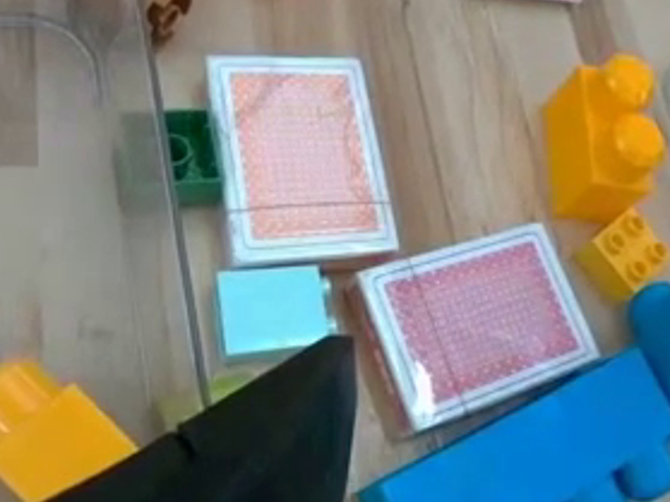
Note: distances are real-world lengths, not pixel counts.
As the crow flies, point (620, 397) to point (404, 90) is 17.3cm.
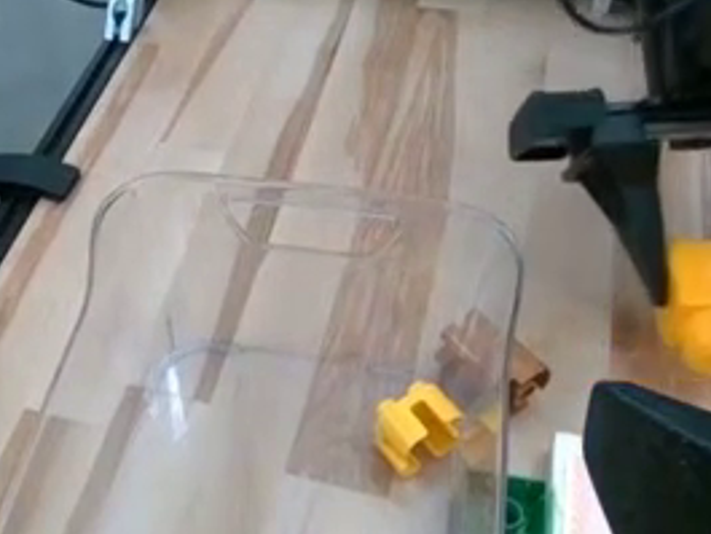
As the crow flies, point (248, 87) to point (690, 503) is 51.3cm.
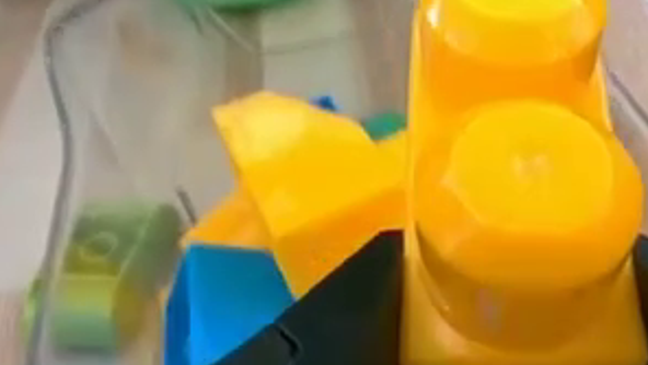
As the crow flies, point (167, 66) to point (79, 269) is 15.9cm.
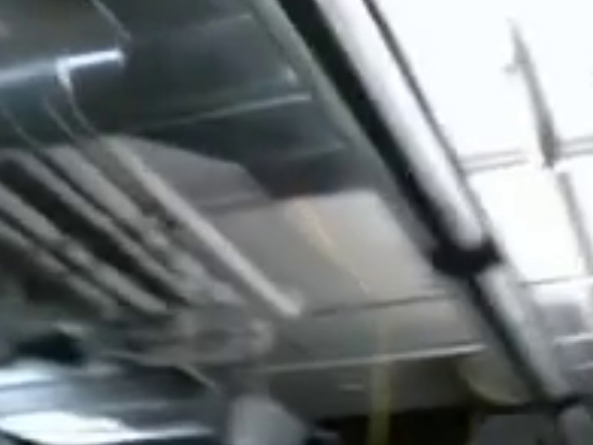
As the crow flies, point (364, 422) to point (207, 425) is 79.1cm.
